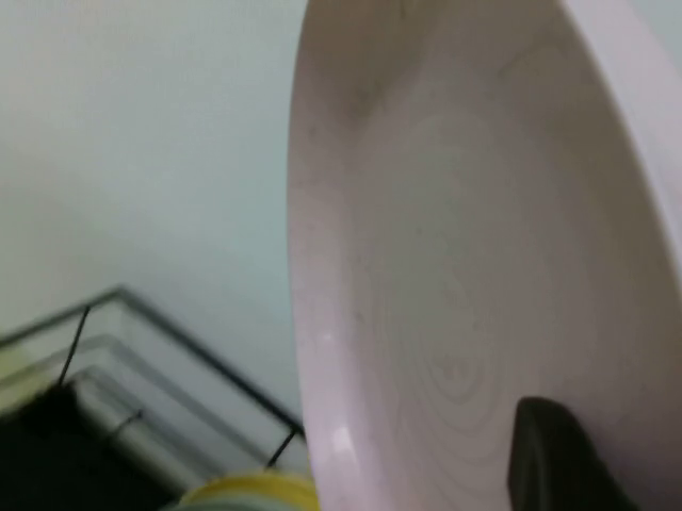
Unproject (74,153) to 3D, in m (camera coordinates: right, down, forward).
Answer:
(-0.191, -0.083, 0.470)

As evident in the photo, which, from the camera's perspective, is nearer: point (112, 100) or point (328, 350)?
point (328, 350)

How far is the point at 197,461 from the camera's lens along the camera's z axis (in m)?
0.536

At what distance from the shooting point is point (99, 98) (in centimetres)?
44.1

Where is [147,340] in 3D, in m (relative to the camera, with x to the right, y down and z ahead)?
(-0.150, 0.056, 0.509)

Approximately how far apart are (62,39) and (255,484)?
0.315m

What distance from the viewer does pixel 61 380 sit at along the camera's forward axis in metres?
0.549

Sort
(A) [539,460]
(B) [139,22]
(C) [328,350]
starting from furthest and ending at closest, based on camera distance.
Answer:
1. (B) [139,22]
2. (C) [328,350]
3. (A) [539,460]

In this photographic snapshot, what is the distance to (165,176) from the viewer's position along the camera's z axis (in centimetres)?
44.7

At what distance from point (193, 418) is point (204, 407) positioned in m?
0.018

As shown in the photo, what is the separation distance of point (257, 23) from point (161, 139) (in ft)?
0.345

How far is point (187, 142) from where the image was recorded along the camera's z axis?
430 mm

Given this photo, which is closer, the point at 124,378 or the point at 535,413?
the point at 535,413

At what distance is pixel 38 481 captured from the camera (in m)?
0.481

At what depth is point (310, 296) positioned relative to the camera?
23.4 cm

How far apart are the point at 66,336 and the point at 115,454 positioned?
4.10 inches

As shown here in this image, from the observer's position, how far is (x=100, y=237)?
493 mm

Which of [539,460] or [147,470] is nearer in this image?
[539,460]

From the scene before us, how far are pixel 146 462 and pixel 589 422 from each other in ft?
1.607

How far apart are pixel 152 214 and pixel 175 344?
10.4cm

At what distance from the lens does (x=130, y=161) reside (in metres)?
0.453

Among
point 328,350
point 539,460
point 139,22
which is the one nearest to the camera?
point 539,460

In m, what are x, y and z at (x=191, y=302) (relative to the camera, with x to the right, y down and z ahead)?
(-0.110, 0.025, 0.480)
